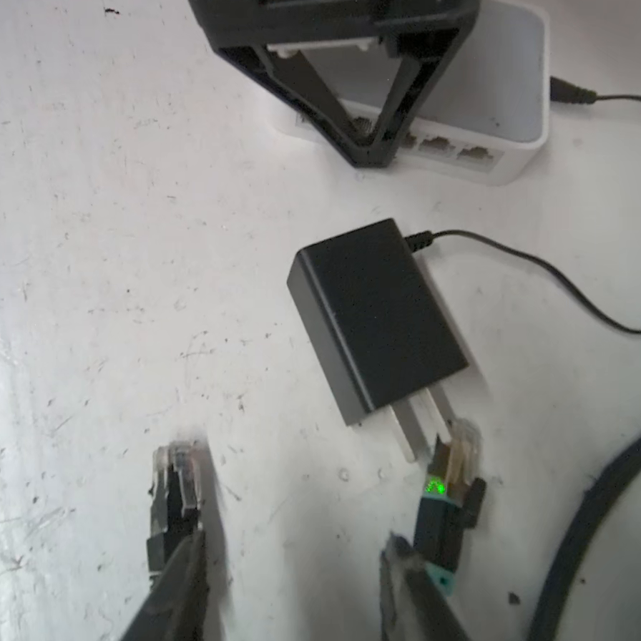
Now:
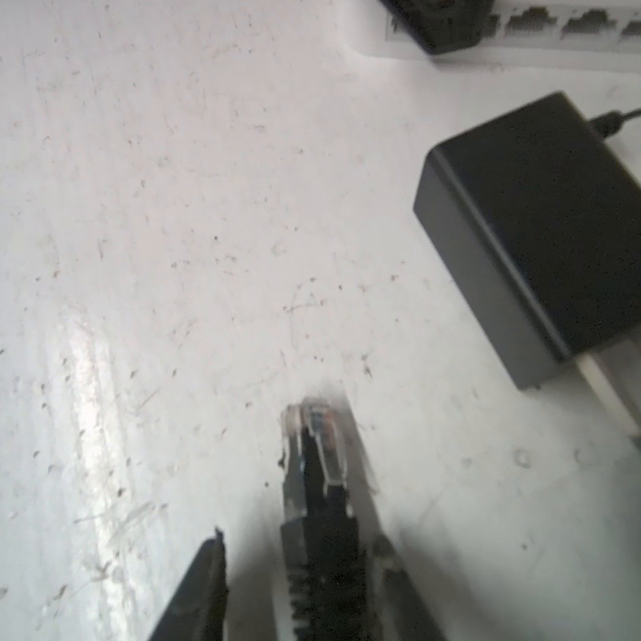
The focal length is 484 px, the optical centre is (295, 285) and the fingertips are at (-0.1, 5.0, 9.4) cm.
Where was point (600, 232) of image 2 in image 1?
[401, 326]
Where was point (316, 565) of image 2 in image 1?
[169, 569]
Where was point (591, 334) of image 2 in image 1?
[388, 396]
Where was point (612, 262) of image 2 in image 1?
[406, 347]
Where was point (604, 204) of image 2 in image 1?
[406, 307]
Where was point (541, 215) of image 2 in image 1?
[365, 310]
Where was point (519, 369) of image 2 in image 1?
[346, 412]
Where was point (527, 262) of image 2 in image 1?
[354, 343]
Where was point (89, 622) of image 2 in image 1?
[4, 603]
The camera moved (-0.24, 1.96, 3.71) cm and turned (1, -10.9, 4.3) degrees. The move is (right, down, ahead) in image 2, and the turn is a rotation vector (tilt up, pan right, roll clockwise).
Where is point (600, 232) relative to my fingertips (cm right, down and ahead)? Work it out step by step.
Same point in image 1: (401, 326)
Lens distortion: small
With the camera's turn undone = (401, 326) rotated by (-1, 10.9, -4.3) degrees = (507, 325)
Parallax in x = 507 − 600 = -93 px
Pixels from centre = 507 − 295 = 212 px
Depth = (focal length × move right − pixels from centre × move ahead) / parallax = (484 × (-0.24) − 212 × 3.71) / (-93) = (-116.16 − 786.52) / (-93) = -902.68 / (-93) = 9.7 cm
Right of the camera = (x − centre x) × depth / focal length = (600 − 295) × 9.7 / 484 = 6.1 cm
Down from the camera = (y − centre y) × depth / focal length = (232 − 285) × 9.7 / 484 = -1.1 cm
From the fingertips = (right, down, depth) − fingertips = (6.1, -1.1, 9.7) − (-0.1, 5.0, 9.4) = (6.2, -6.1, 0.3) cm
Between the fingers? no
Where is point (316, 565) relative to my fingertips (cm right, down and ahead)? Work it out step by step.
Same point in image 1: (169, 569)
Lens distortion: small, but non-square pixels can throw off triangulation
Estimated depth ≈ 9.0 cm
Right of the camera ≈ 0.4 cm
Down from the camera ≈ 4.9 cm
From the fingertips = (right, down, depth) − fingertips = (0.4, 4.9, 9.0) − (-0.1, 5.0, 9.4) = (0.5, -0.1, -0.4) cm
Between the fingers? yes
